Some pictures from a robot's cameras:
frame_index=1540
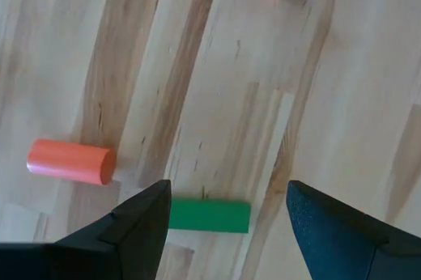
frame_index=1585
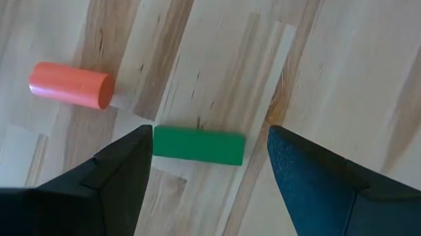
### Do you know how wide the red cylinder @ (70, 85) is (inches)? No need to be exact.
1 in.

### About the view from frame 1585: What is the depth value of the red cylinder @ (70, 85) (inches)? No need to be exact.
8 in.

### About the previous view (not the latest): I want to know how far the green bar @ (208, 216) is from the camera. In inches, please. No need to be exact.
8 in.

